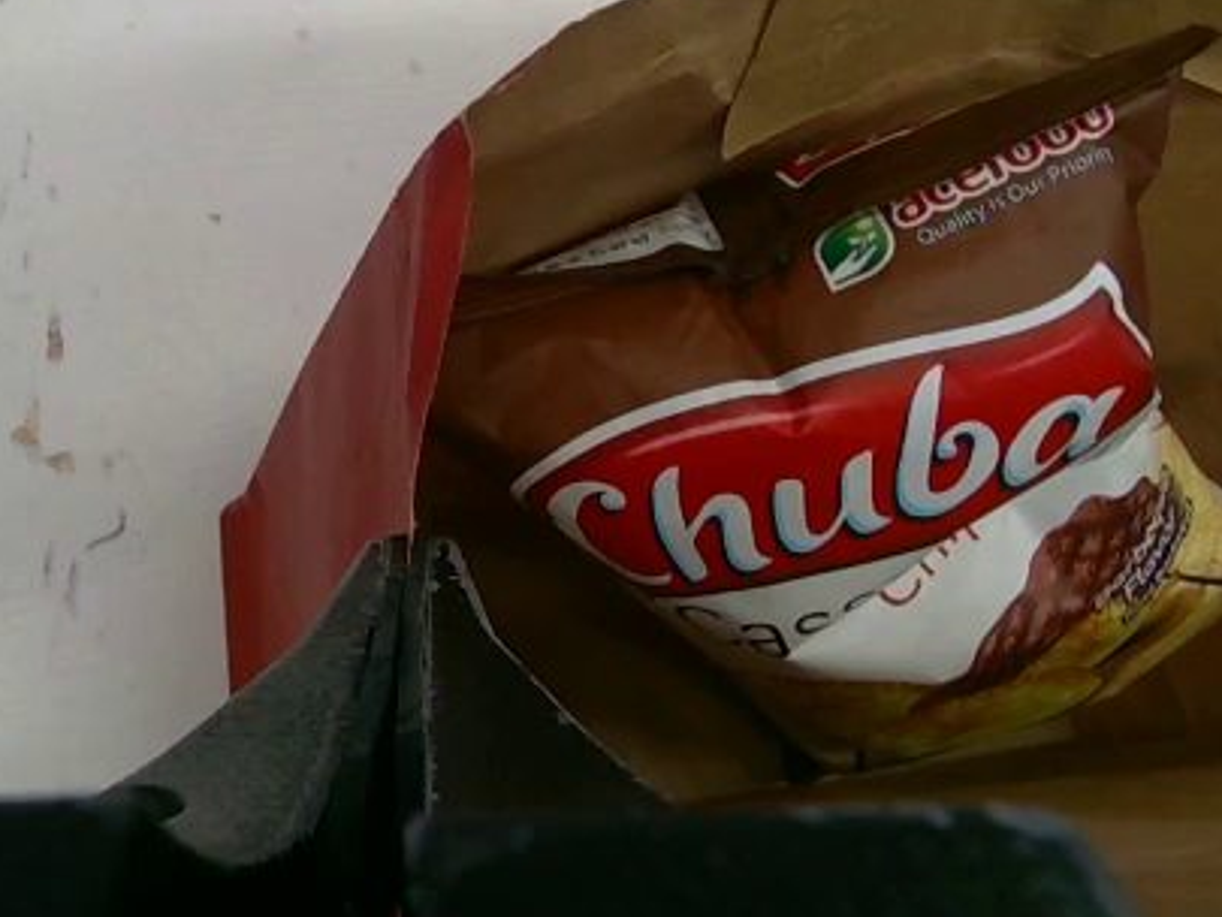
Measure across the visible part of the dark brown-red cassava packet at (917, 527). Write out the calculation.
Actual size ≈ 13.0 cm
Edges: (800, 151), (983, 735)
Size in pixels = √((983 - 800)² + (735 - 151)²) = 612 px
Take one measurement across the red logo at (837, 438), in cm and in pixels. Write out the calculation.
Actual size ≈ 3.9 cm
Edges: (815, 367), (874, 557)
Size in pixels = √((874 - 815)² + (557 - 367)²) = 199 px
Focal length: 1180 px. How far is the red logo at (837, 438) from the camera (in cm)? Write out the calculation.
Distance from the camera = focal length · actual size / size in pixels = 1180 · 3.9 / 199 = 23.1 cm
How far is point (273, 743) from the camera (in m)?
0.083
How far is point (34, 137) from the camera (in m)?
0.401
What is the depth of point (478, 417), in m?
0.236
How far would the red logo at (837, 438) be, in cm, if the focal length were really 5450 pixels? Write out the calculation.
Distance from the camera = focal length · actual size / size in pixels = 5450 · 3.9 / 199 = 106.8 cm
